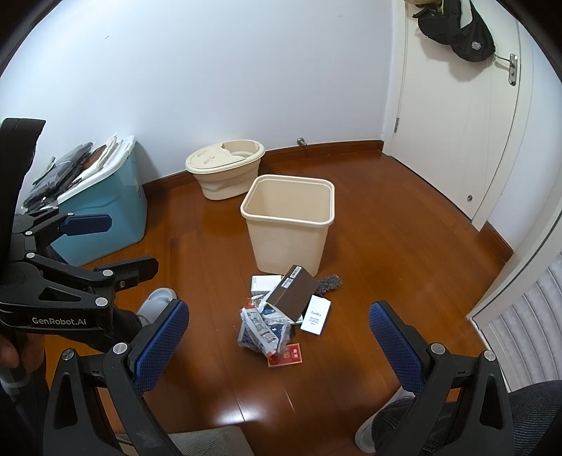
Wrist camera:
Distance of point (277,101) from the lens?
A) 1017 millimeters
B) 1873 millimeters
Answer: A
Need depth of point (429,146) from the camera.
A) 1036 millimeters
B) 1653 millimeters
Answer: A
How far is point (350,123) from where the picture was taken?
A) 785 millimeters
B) 305 millimeters
C) 489 millimeters
D) 1258 millimeters
Answer: D
